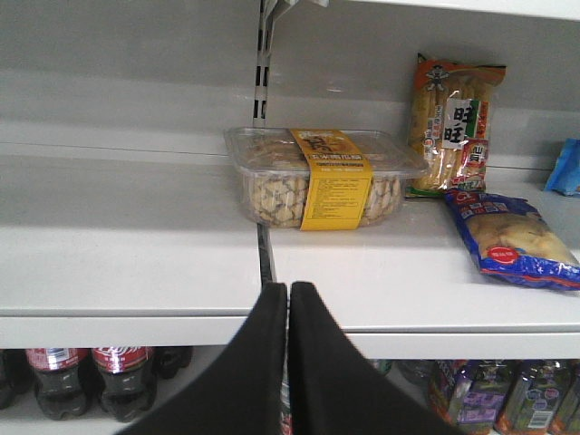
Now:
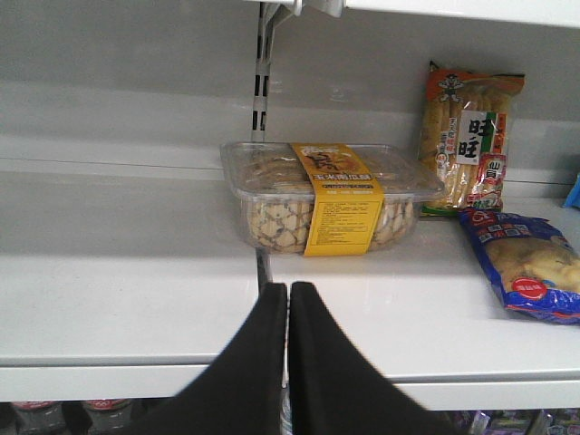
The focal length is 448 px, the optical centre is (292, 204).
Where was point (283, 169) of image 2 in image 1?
[281, 150]
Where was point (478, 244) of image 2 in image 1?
[460, 219]
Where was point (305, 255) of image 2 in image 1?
[302, 228]
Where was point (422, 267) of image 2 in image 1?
[409, 240]
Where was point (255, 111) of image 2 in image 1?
[256, 100]
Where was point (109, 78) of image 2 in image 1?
[120, 68]
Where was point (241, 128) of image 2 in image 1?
[243, 115]
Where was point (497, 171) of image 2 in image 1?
[479, 155]
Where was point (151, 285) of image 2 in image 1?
[163, 253]
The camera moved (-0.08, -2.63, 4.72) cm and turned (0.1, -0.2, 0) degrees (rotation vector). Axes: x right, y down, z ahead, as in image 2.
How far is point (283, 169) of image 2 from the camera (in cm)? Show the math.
Same point in image 1: (281, 150)
Lens distortion: small
Without the rotation = (281, 150) rotated by (-0.1, 0.2, 0) degrees = (283, 151)
Disparity in y = 151 - 169 = -18 px
Pixels from centre = 151 - 204 = -53 px
Depth = (focal length * move down - pixels from centre * move ahead) / disparity = (448 * (-2.63) - (-53) * 4.72) / (-18) = (-1178.24 - (-250.16)) / (-18) = -928.08 / (-18) = 51.6 cm
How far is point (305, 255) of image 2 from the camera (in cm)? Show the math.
Same point in image 1: (302, 228)
Lens distortion: small
Without the rotation = (302, 228) rotated by (-0.1, 0.2, 0) degrees = (304, 229)
Disparity in y = 229 - 255 = -26 px
Pixels from centre = 229 - 204 = 25 px
Depth = (focal length * move down - pixels from centre * move ahead) / disparity = (448 * (-2.63) - 25 * 4.72) / (-26) = (-1178.24 - 118) / (-26) = -1296.24 / (-26) = 49.9 cm
